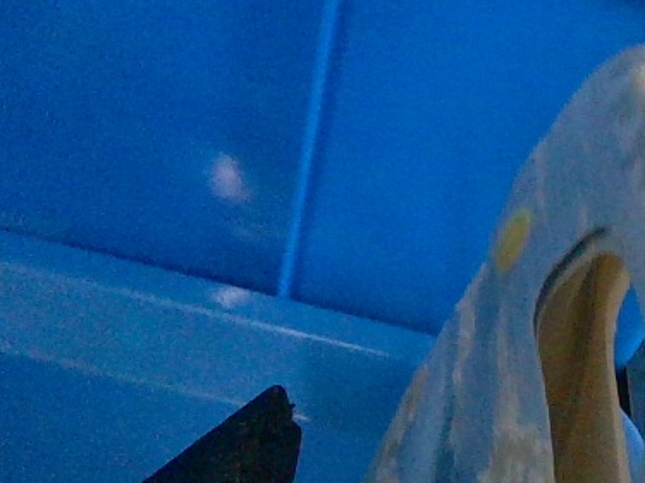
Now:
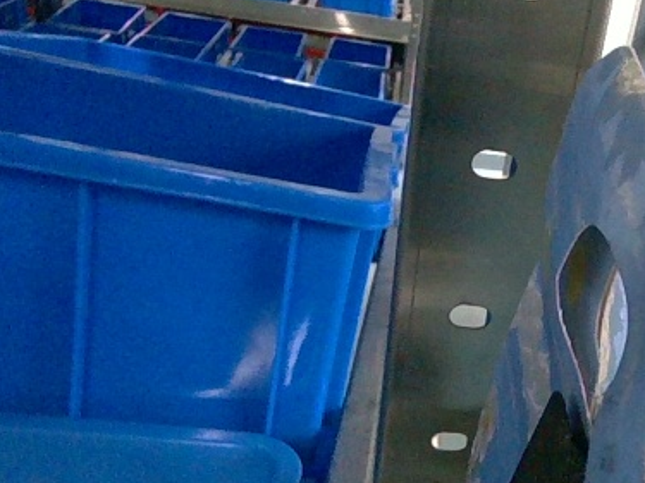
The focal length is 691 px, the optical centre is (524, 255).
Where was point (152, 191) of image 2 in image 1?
out of view
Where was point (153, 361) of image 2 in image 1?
[417, 238]
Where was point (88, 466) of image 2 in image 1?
[310, 387]
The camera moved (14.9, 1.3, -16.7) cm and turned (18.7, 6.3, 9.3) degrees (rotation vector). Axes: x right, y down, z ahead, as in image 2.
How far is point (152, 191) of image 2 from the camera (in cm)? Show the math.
Match in image 1: out of view, so can't triangulate
Depth: about 33.8 cm
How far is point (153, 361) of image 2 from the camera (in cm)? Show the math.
Match in image 1: (417, 238)
Lens distortion: small
With the camera's turn undone = (417, 238) rotated by (-18.7, -6.3, -9.3) degrees = (347, 498)
Disparity in x = 347 - 153 = 194 px
Pixels from centre = 347 - 524 = -177 px
Depth = (focal length * move right - pixels from centre * move ahead) / disparity = (691 * 14.9 - (-177) * (-16.7)) / 194 = (10295.9 - 2955.9) / 194 = 7340 / 194 = 37.8 cm
